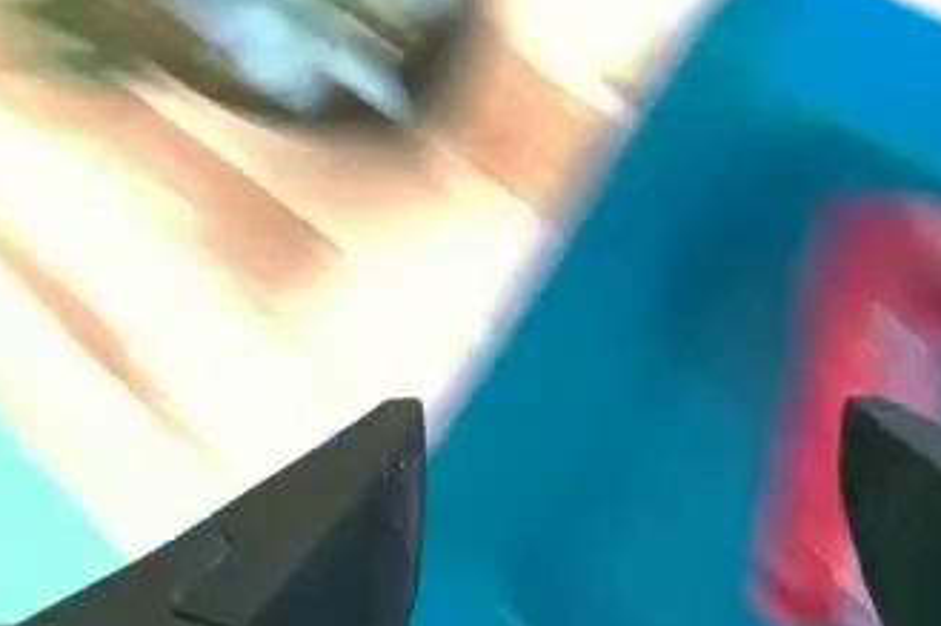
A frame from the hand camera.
Would a move to the left bring the gripper in line with the red-and-pink candy at (839, 358)? -> No.
How much does the wrist need to advance for the fingertips to be even with the red-and-pink candy at (839, 358)? -> Looks like 0.111 m.
